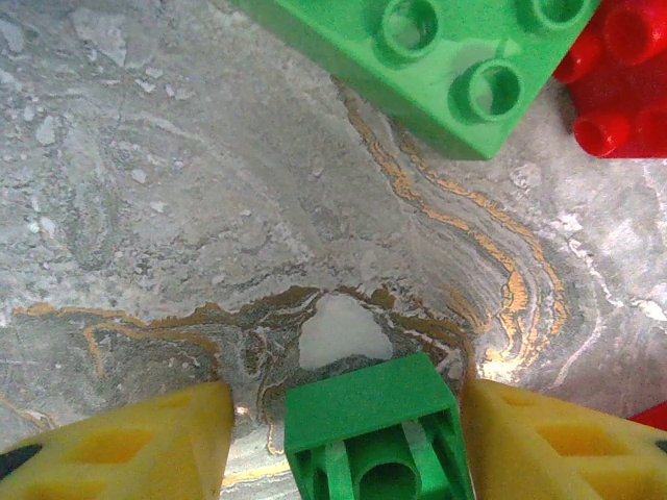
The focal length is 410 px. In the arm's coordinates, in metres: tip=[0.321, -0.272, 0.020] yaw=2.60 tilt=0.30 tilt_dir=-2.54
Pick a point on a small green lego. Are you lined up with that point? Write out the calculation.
Small green lego: at (373, 432)
Spot straight below the gripper: (344, 404)
Offset right in the picture: about 0.004 m
Offset up in the picture: about 0.000 m
Picture right, in the arm's axes = (cos(yaw), sin(yaw)) = (cos(2.60), sin(2.60)) = (-0.857, 0.516)
Picture up, in the arm's axes = (-sin(yaw), cos(yaw)) = (-0.516, -0.857)
Move = offset right * picture right + offset up * picture up = 0.004 * (-0.857, 0.516) + 0.000 * (-0.516, -0.857) = (-0.003, 0.002) m
Target = tip + move = (0.321, -0.272) + (-0.003, 0.002) = (0.318, -0.270) m
Length of the move = sqrt((-0.003)^2 + 0.002^2) = 0.004 m
Lined up (within 0.02 m)? 0.004 < 0.02, so yes
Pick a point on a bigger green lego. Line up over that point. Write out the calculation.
Bigger green lego: at (456, 68)
Spot straight below the gripper: (344, 404)
Offset right in the picture: about 0.015 m
Offset up in the picture: about 0.068 m
Picture right, in the arm's axes = (cos(yaw), sin(yaw)) = (cos(2.60), sin(2.60)) = (-0.857, 0.516)
Picture up, in the arm's axes = (-sin(yaw), cos(yaw)) = (-0.516, -0.857)
Move = offset right * picture right + offset up * picture up = 0.015 * (-0.857, 0.516) + 0.068 * (-0.516, -0.857) = (-0.048, -0.051) m
Target = tip + move = (0.321, -0.272) + (-0.048, -0.051) = (0.273, -0.323) m
Length of the move = sqrt((-0.048)^2 + (-0.051)^2) = 0.070 m
Lined up to begin with (within 0.02 m)? 0.070 >= 0.02, so no
